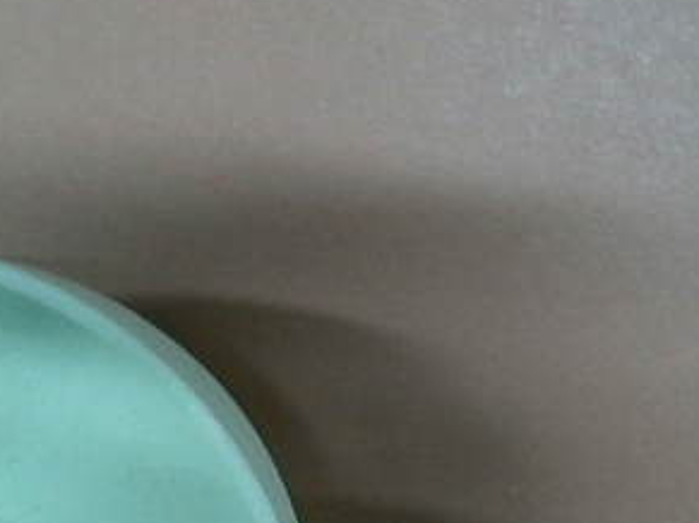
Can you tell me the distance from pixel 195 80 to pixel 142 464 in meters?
0.074

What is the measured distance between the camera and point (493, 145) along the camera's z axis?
0.175 meters

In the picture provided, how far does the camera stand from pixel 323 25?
177mm

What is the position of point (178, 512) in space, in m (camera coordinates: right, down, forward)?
(-0.032, 0.047, 0.175)

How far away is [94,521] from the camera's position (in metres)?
0.179

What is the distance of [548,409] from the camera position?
179 millimetres

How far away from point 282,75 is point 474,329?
0.201ft

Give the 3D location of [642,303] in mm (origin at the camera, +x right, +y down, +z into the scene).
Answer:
(55, 8, 174)

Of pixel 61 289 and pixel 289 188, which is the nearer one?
pixel 61 289

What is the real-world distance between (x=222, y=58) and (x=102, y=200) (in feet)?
0.122

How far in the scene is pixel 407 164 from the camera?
6.98 inches

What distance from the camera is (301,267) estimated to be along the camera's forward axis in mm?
182

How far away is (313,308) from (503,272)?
0.037 metres

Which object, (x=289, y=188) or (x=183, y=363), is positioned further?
(x=289, y=188)

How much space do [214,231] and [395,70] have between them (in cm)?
4.7

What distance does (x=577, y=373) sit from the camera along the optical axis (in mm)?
177

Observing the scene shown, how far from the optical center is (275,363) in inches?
7.29

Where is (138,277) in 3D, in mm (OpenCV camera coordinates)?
(-42, 3, 187)

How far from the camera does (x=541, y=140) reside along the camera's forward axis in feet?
0.569

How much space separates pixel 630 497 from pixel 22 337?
11.9 centimetres
